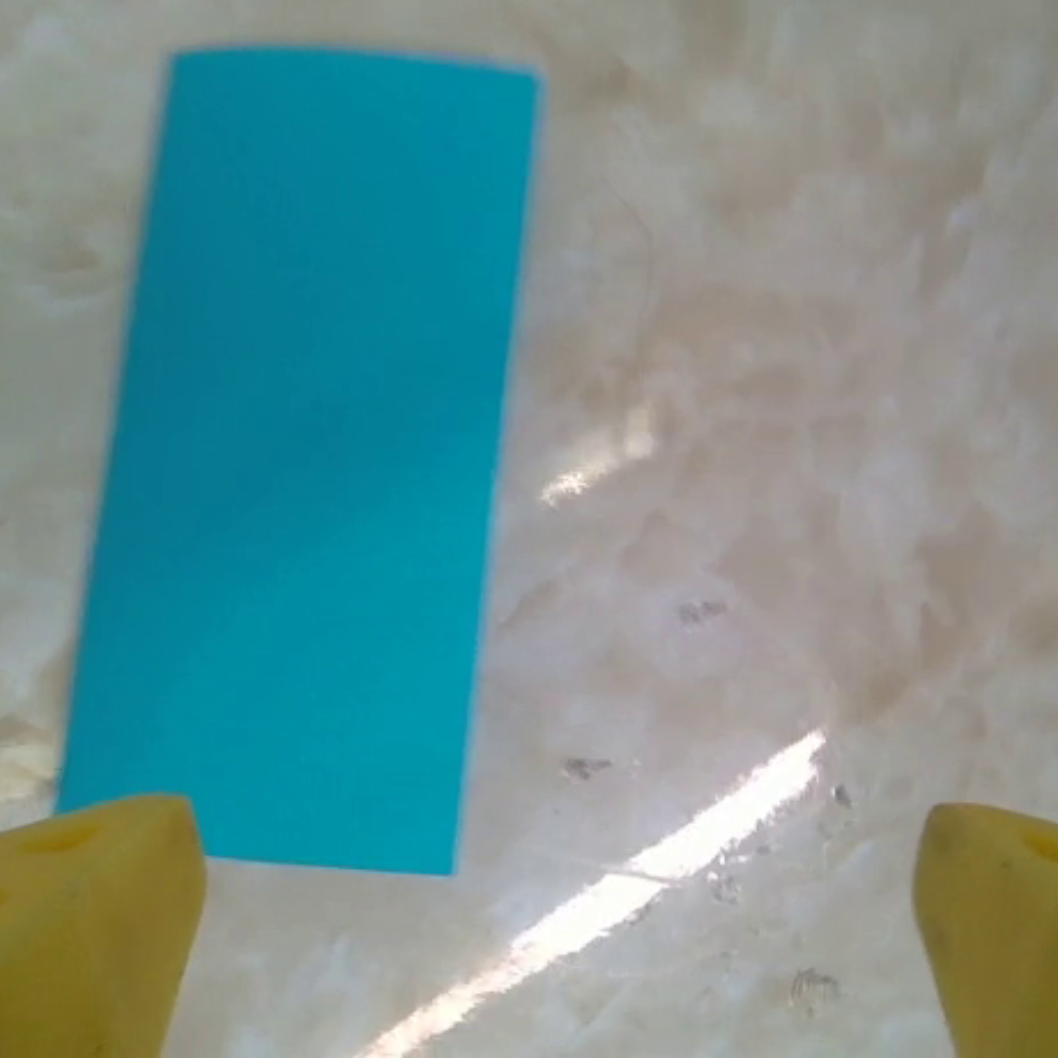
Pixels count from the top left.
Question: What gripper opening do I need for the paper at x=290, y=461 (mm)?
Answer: 96

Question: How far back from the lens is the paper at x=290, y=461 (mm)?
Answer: 232

